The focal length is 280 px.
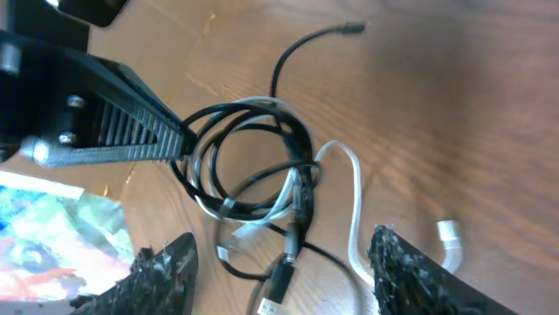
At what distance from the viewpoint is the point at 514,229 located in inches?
8.96

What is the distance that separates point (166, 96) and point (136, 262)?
496mm

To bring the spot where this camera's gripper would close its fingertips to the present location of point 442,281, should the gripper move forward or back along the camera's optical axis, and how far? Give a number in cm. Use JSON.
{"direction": "back", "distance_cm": 3.1}

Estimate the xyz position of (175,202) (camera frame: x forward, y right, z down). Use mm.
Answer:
(639, -228, 104)

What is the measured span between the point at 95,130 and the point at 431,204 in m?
0.286

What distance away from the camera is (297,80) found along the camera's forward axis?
19.08 inches

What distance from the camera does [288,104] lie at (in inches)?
18.86

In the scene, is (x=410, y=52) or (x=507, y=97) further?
(x=410, y=52)

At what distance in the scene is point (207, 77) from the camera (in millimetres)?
750

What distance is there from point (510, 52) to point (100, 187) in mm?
1061

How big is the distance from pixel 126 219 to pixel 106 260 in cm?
34.0

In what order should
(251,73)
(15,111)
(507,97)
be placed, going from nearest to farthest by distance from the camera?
1. (15,111)
2. (507,97)
3. (251,73)

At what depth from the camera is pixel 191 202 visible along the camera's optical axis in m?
0.589

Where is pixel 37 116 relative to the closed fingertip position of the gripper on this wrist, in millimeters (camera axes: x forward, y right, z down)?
(52, -125, -55)

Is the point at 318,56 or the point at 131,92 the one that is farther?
the point at 318,56

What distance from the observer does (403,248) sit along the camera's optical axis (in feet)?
0.261

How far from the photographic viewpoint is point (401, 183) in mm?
303

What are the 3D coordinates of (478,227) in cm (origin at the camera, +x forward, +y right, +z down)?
(24.4, 17.5, 6.2)

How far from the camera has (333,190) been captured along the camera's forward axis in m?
0.360

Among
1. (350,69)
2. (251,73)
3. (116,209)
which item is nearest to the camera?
(350,69)

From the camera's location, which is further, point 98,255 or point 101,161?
point 98,255

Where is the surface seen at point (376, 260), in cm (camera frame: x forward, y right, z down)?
(8.7, 3.1, 3.2)

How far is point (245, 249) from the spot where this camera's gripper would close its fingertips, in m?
0.358

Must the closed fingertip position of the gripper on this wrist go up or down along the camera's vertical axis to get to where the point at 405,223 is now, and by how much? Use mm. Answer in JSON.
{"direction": "down", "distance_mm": 33}

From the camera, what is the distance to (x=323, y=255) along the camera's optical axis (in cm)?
33.9

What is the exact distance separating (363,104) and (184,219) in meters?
0.422

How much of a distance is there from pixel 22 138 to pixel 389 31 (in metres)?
0.404
